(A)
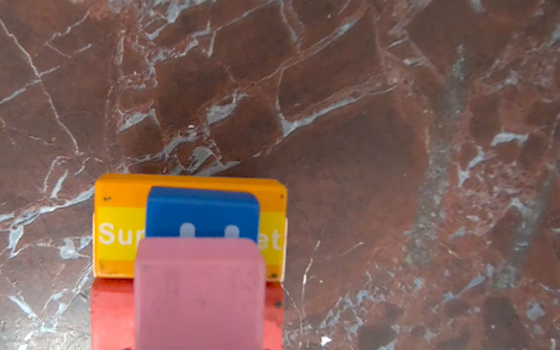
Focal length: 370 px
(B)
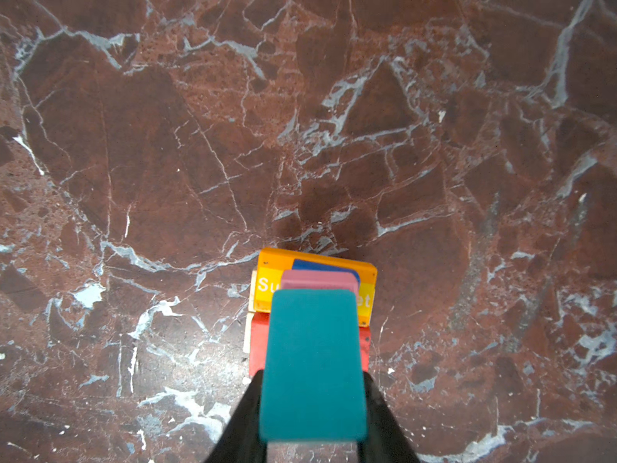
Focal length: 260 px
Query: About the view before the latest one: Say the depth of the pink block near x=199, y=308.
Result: 8.0 centimetres
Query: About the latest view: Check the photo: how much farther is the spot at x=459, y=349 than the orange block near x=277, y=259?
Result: 4.9 centimetres
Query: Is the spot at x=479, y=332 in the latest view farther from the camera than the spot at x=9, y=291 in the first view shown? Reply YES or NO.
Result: YES
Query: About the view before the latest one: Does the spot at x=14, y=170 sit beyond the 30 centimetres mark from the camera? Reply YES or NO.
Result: NO
